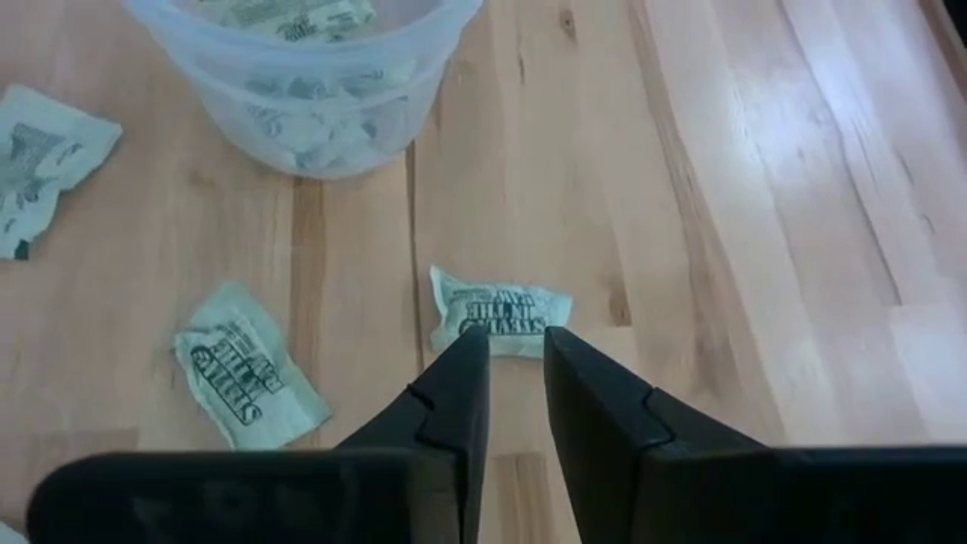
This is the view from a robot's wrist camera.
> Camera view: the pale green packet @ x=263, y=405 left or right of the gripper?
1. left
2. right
1
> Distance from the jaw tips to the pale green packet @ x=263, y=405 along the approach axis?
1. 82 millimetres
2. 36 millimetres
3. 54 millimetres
2
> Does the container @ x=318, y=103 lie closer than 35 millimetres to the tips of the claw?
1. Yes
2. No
2
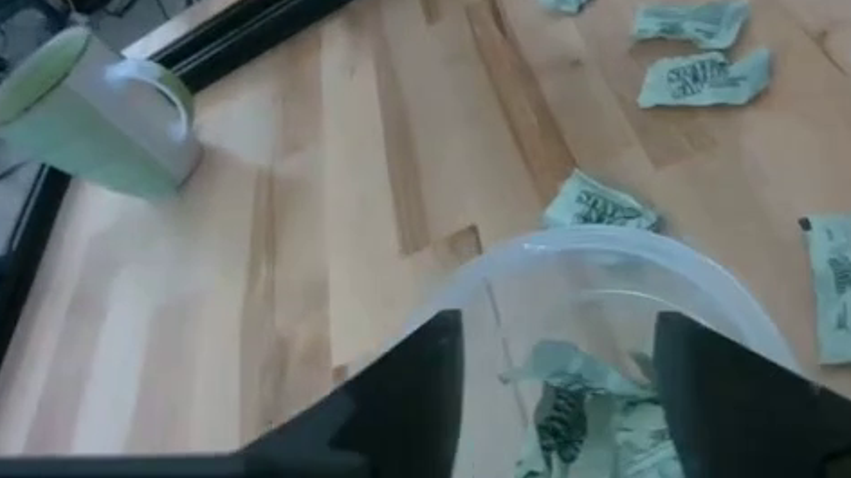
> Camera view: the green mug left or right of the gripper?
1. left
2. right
1
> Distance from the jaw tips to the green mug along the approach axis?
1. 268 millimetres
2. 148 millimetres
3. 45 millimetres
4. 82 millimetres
1
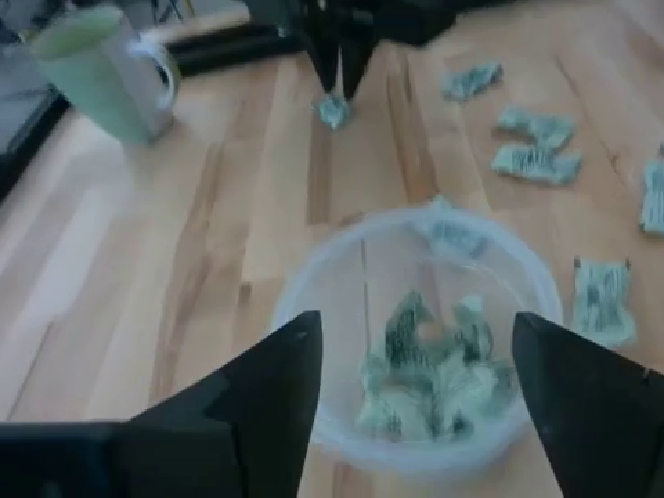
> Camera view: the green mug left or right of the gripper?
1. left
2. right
1
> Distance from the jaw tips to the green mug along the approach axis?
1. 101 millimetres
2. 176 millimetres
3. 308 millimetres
3
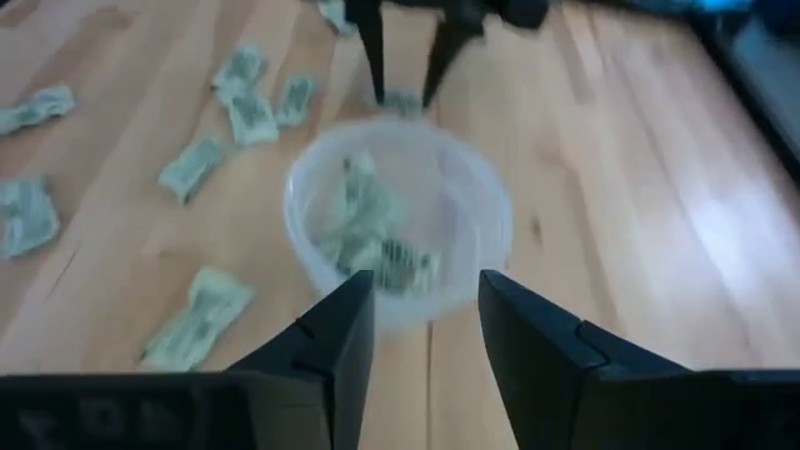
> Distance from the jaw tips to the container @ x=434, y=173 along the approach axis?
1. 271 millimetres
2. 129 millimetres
2
